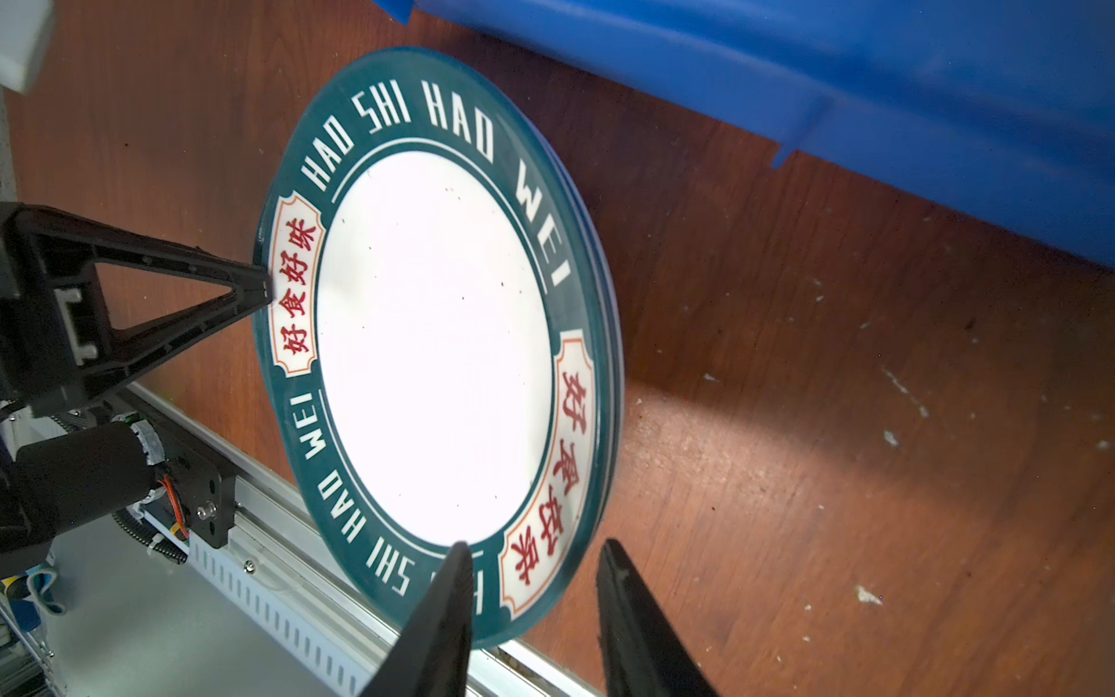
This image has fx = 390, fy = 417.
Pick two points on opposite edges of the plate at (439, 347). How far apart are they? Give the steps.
Physical span: about 18.3 cm
Opposite edges: (361, 58), (522, 632)
Span in pixels = sqrt((522 - 361)^2 + (632 - 58)^2) = 596 px
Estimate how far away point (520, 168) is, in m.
0.10
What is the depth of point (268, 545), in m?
0.29
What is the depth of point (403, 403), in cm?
17.5
